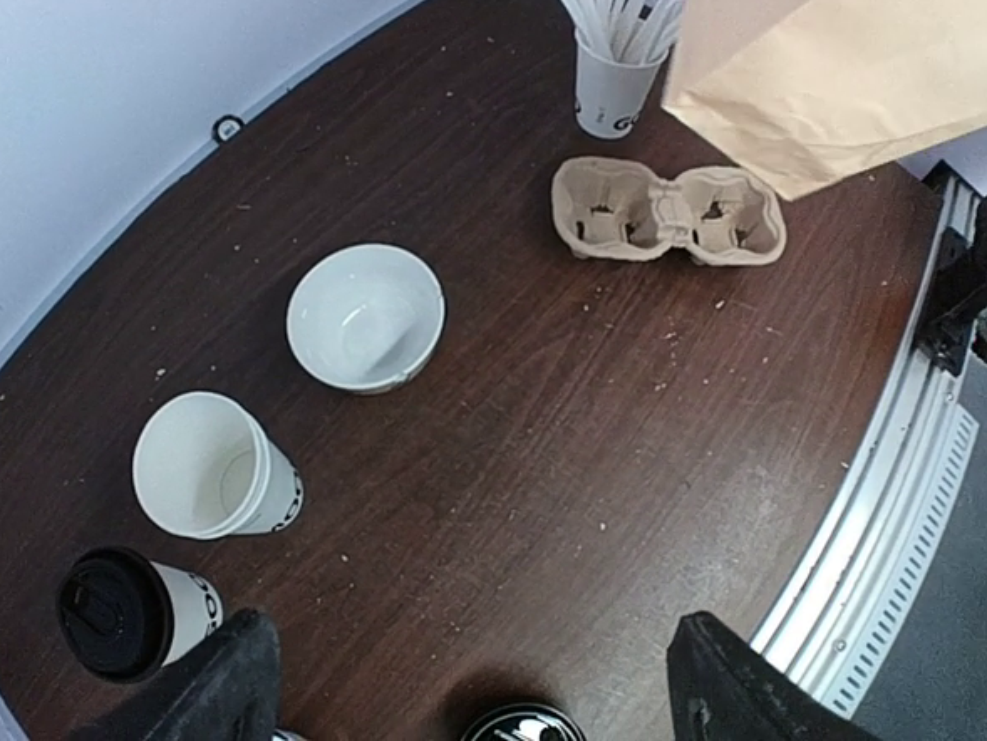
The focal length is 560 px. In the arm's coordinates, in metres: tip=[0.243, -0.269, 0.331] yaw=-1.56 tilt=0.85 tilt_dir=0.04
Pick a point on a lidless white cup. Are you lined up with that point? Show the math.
Lidless white cup: at (213, 480)
Spot straight below the gripper: (489, 608)
Offset right in the image ≈ -0.197 m
Offset up in the image ≈ 0.079 m
Image right, in the arm's axes = (cos(yaw), sin(yaw)) = (cos(-1.56), sin(-1.56)) = (0.011, -1.000)
Image up, in the arm's axes = (-sin(yaw), cos(yaw)) = (1.000, 0.011)
Move = offset right × image right + offset up × image up = -0.197 × (0.011, -1.000) + 0.079 × (1.000, 0.011) = (0.077, 0.198) m
Target = tip + move = (0.243, -0.269) + (0.077, 0.198) = (0.320, -0.071) m
Length of the move = √(0.077² + 0.198²) = 0.212 m
Lined up (within 0.02 m)? 0.212 ≥ 0.02, so no
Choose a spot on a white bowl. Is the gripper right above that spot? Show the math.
White bowl: at (366, 312)
Spot straight below the gripper: (489, 608)
Offset right in the image ≈ -0.100 m
Offset up in the image ≈ 0.228 m
Image right, in the arm's axes = (cos(yaw), sin(yaw)) = (cos(-1.56), sin(-1.56)) = (0.011, -1.000)
Image up, in the arm's axes = (-sin(yaw), cos(yaw)) = (1.000, 0.011)
Move = offset right × image right + offset up × image up = -0.100 × (0.011, -1.000) + 0.228 × (1.000, 0.011) = (0.227, 0.103) m
Target = tip + move = (0.243, -0.269) + (0.227, 0.103) = (0.470, -0.166) m
Length of the move = √(0.227² + 0.103²) = 0.249 m
Lined up (within 0.02 m)? 0.249 ≥ 0.02, so no
